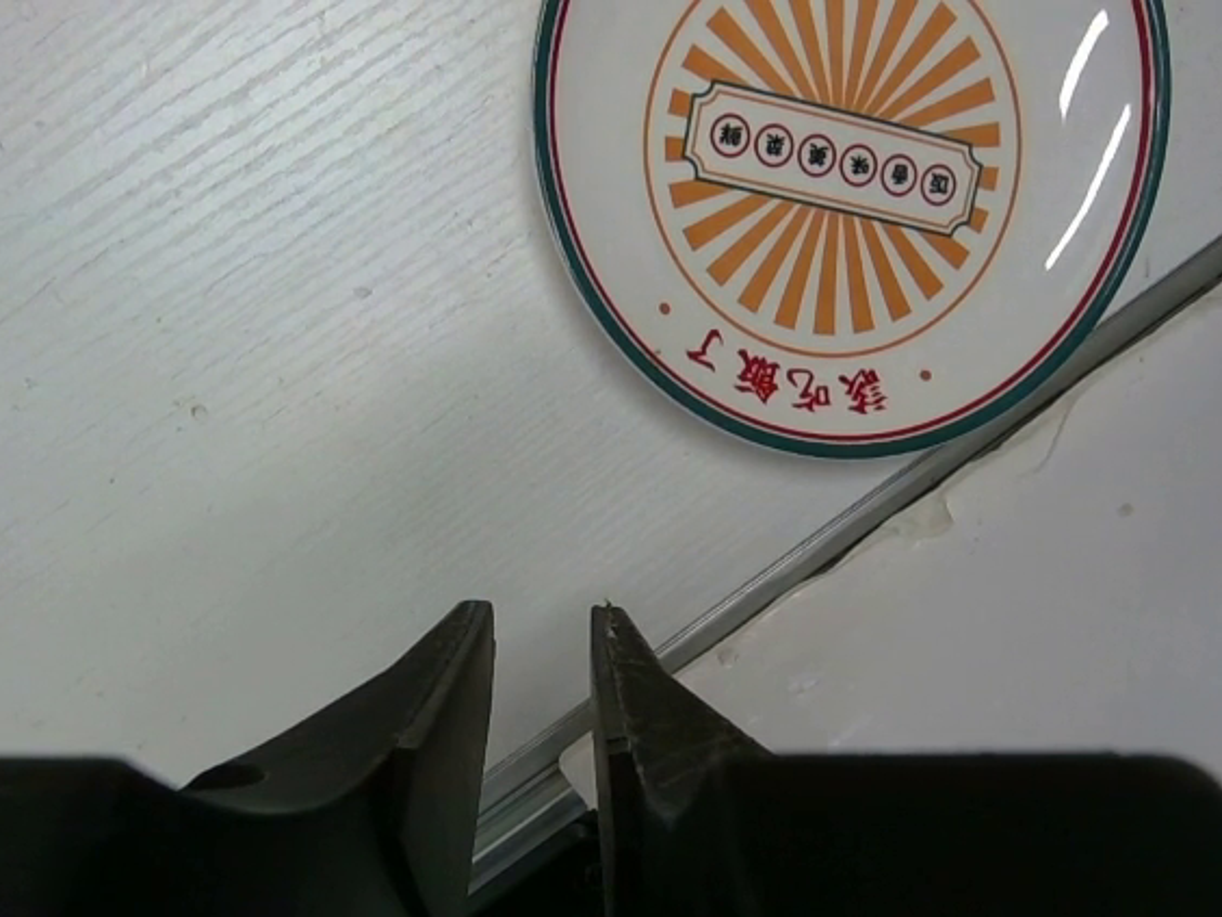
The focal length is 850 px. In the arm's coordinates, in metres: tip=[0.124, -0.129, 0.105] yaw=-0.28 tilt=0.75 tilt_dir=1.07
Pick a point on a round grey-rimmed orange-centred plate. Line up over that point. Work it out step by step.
Round grey-rimmed orange-centred plate: pixel (848, 217)
Where the gripper would land: (488, 538)
Error right in the picture: about 0.101 m
Error up in the picture: about 0.088 m
Picture right, in the arm's axes = (cos(yaw), sin(yaw)) = (cos(-0.28), sin(-0.28)) = (0.961, -0.276)
Picture up, in the arm's axes = (-sin(yaw), cos(yaw)) = (0.276, 0.961)
Move = error right * picture right + error up * picture up = 0.101 * (0.961, -0.276) + 0.088 * (0.276, 0.961) = (0.121, 0.057) m
New position = tip + move = (0.124, -0.129) + (0.121, 0.057) = (0.245, -0.072) m
Distance to move = sqrt(0.121^2 + 0.057^2) = 0.134 m
Lined up before the move (within 0.02 m)? 0.134 >= 0.02, so no
